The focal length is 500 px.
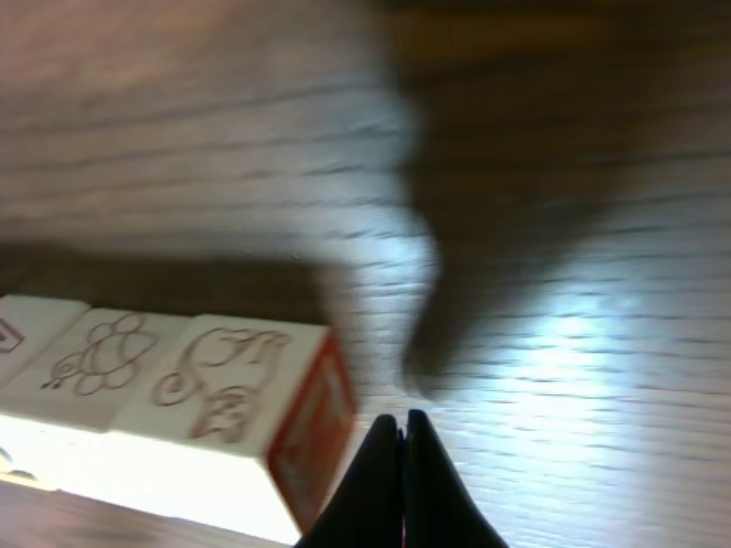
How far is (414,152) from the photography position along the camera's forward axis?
68 millimetres

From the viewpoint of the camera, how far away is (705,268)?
6.4 cm

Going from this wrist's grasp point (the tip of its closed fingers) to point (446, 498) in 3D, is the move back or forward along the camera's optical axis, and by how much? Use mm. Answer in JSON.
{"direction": "back", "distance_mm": 31}

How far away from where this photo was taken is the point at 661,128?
0.056m

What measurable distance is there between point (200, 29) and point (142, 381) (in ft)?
0.201

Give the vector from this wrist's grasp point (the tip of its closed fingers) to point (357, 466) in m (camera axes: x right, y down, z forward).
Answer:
(-0.006, -0.006, -0.022)

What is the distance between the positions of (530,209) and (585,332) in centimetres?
2.4

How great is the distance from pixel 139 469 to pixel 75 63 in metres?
0.068

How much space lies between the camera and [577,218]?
66 millimetres

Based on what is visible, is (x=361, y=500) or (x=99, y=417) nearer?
(x=361, y=500)

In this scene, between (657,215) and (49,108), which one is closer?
(657,215)

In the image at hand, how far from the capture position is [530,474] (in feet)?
0.346

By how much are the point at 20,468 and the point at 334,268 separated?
0.269ft

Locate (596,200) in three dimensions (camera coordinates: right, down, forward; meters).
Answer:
(0.031, -0.010, 0.064)

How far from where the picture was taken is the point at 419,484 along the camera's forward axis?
6.8cm

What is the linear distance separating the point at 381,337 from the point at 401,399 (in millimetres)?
18

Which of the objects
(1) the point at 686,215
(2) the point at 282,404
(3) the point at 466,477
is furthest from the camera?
(3) the point at 466,477

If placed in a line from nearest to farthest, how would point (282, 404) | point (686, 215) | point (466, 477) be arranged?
point (686, 215) < point (282, 404) < point (466, 477)

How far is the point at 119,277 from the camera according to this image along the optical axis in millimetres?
106

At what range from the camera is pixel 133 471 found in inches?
3.55

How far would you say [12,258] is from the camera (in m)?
0.114

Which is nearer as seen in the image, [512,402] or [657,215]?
[657,215]

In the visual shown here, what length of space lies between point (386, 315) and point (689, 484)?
68 mm

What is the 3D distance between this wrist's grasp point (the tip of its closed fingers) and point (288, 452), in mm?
23

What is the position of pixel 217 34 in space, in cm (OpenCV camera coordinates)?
(-2.0, -3.2, 6.6)

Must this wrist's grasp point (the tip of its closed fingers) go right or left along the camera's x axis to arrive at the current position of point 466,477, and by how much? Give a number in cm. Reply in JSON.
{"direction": "right", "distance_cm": 1.9}

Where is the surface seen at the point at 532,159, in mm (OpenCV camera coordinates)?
(22, -15, 63)
